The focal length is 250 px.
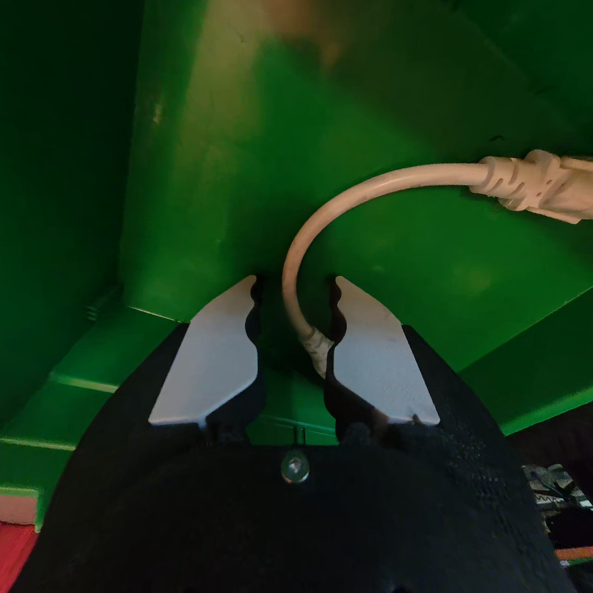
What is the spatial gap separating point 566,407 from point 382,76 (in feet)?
0.708

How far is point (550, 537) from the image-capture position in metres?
2.206

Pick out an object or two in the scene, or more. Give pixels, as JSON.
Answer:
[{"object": "white cord", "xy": [321, 224]}]

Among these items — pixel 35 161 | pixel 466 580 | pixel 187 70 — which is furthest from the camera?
pixel 187 70

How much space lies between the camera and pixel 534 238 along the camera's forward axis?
0.443ft

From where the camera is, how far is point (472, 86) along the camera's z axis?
9.3 centimetres

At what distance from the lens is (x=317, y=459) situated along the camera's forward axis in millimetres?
51

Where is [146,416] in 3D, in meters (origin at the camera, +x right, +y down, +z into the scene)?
(-0.038, 0.030, 0.062)

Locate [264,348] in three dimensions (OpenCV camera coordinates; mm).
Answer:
(-23, 39, 183)

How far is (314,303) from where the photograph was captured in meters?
0.159

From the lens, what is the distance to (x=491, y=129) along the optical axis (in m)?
0.102

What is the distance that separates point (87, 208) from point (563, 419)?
408 mm

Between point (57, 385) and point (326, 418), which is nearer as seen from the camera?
point (57, 385)

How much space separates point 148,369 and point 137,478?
31mm

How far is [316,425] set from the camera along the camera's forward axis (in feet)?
0.540

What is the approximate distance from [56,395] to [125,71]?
13.4 cm

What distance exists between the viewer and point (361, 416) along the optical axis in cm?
6.7

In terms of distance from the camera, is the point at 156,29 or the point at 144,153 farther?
the point at 144,153
